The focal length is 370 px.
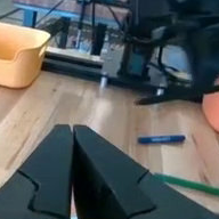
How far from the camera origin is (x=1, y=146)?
44.8 cm

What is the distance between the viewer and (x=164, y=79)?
29.20 inches

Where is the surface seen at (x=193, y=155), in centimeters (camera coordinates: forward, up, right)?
(53.7, -6.1, 11.0)

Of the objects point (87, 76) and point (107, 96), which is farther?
point (87, 76)

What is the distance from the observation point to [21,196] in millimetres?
63

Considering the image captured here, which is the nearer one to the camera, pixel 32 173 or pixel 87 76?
pixel 32 173

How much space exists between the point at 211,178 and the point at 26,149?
0.759ft

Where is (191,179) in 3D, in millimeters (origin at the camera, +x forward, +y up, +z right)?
(479, -84, 95)

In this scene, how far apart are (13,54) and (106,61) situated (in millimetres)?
198

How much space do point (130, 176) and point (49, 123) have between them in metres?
0.462

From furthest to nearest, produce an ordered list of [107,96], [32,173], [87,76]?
[87,76], [107,96], [32,173]

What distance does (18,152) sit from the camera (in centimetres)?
44.6

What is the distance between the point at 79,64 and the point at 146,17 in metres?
0.186

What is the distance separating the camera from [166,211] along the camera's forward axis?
64 millimetres

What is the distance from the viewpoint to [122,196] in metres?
0.068

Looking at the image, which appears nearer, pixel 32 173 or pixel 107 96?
pixel 32 173

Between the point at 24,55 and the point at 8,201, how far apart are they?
554 millimetres

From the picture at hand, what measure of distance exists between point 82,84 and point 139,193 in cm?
63.5

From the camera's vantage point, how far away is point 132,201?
0.067m

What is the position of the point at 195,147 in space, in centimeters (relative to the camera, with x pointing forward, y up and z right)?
(56.1, -5.3, 11.9)

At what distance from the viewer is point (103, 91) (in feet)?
2.260

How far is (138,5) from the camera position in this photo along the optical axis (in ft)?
2.168

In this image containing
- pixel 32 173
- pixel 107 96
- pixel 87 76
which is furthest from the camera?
pixel 87 76
